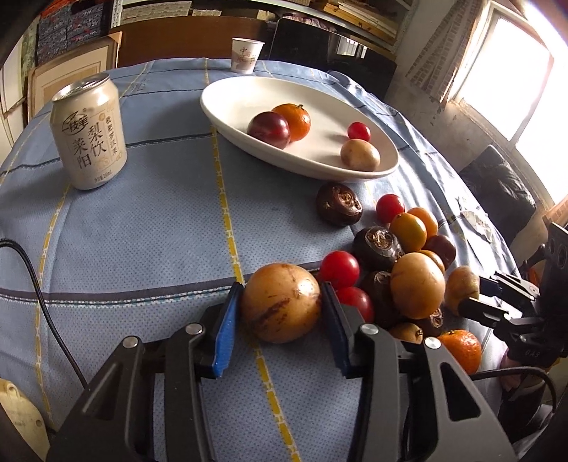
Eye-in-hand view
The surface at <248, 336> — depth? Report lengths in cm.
~11.5 cm

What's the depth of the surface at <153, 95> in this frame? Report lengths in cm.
~25.2 cm

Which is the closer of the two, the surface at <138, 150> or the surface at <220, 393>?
the surface at <220, 393>

